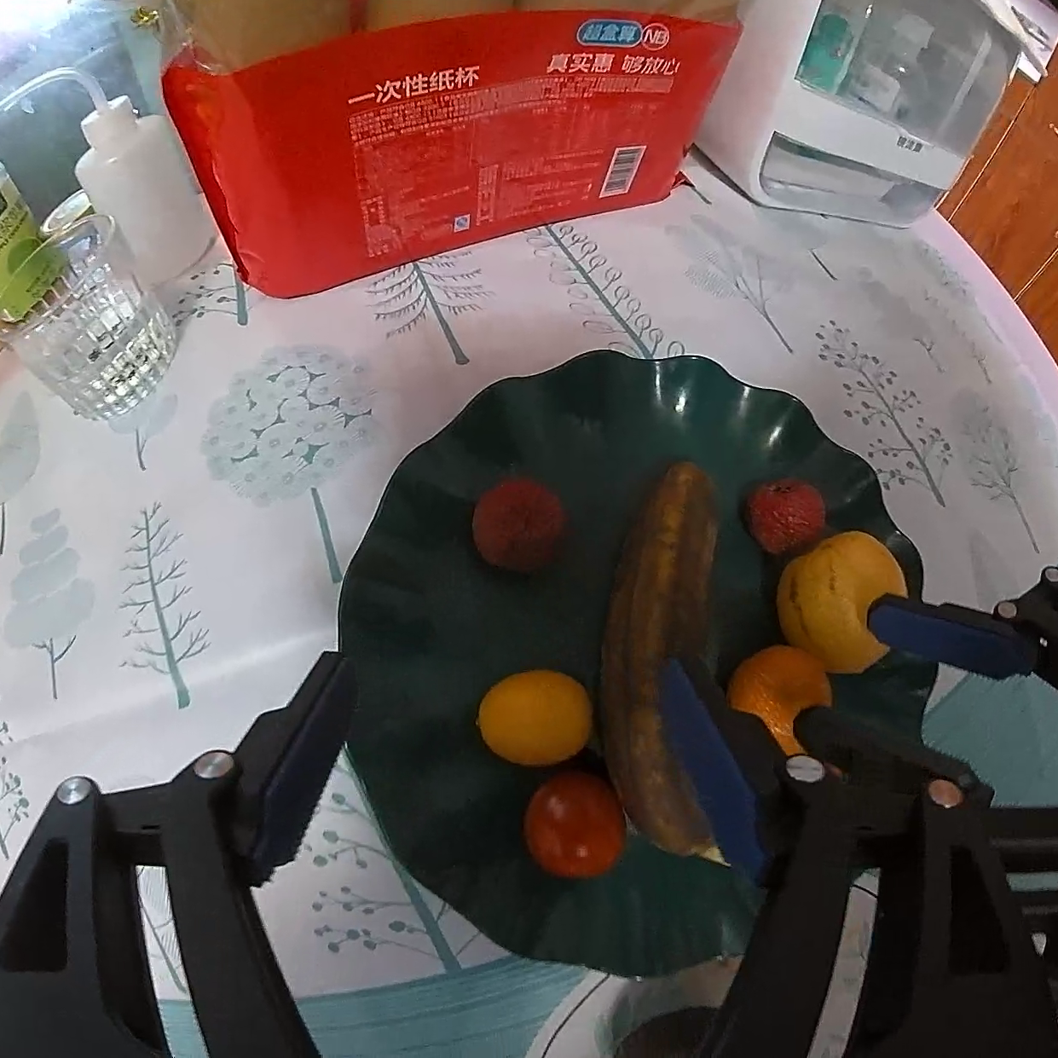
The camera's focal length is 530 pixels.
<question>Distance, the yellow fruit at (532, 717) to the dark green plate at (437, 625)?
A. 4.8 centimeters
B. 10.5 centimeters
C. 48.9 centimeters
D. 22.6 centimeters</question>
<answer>A.</answer>
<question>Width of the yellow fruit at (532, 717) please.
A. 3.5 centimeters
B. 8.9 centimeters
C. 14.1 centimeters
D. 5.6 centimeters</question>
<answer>A.</answer>
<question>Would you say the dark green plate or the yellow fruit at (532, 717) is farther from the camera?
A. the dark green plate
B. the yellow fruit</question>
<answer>A.</answer>
